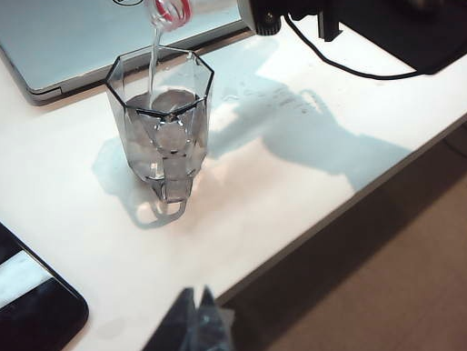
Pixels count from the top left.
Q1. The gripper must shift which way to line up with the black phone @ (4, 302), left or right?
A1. Left

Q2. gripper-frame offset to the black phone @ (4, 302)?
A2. 149 millimetres left, 153 millimetres down and 126 millimetres forward

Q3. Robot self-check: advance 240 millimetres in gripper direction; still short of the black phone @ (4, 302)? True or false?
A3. False

